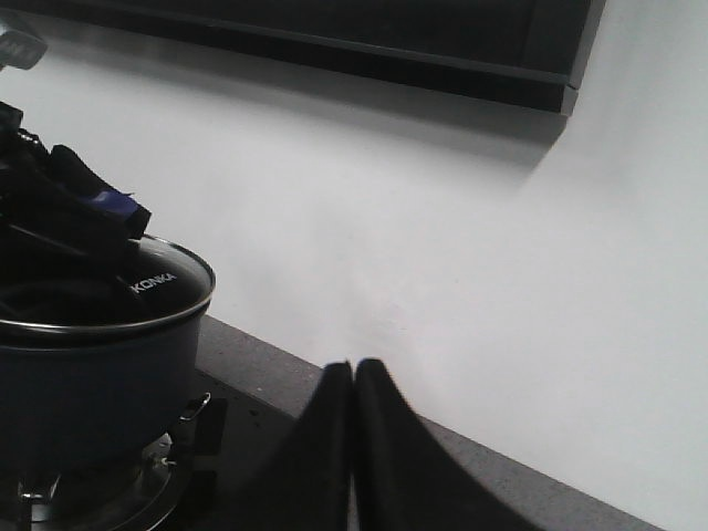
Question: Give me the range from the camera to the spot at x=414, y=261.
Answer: 51.7 cm

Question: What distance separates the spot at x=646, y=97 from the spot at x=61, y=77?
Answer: 70.7 cm

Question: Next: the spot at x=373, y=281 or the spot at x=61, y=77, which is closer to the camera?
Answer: The spot at x=373, y=281

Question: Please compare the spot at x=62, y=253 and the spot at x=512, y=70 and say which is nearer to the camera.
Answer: The spot at x=62, y=253

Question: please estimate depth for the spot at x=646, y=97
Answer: 39.9 cm

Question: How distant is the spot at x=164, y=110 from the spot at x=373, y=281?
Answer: 33.4 cm

